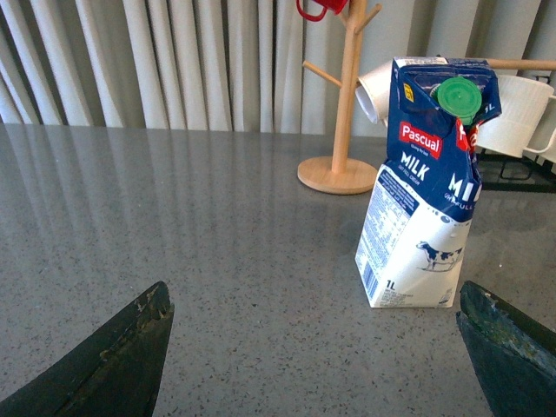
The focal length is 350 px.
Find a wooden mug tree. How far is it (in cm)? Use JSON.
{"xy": [336, 174], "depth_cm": 53.3}
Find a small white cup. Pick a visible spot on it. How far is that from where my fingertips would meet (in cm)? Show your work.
Where the fingertips would meet: pixel (308, 286), depth ~ 10.2 cm
Small white cup: pixel (506, 135), depth ~ 46.8 cm
Forward = object depth - fingertip depth = 46.8 - 10.2 = 36.6 cm
Right of the fingertips ~ 30.3 cm
Down from the fingertips ~ -12.9 cm
Total distance = sqrt(forward**2 + right**2 + down**2) = sqrt(36.6**2 + 30.3**2 + (-12.9)**2) = 49.2 cm
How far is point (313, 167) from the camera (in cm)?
55.6
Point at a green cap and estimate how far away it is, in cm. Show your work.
Position in the image: (458, 95)
Edges: (441, 83), (478, 110)
Size in the image = sqrt((478 - 441)**2 + (110 - 83)**2) = 46 px
True size ~ 2.9 cm
Depth = focal length * true size / size in the image = 350 * 2.9 / 46 = 22.1 cm
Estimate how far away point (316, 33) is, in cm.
64.1
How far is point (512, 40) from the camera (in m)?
0.627
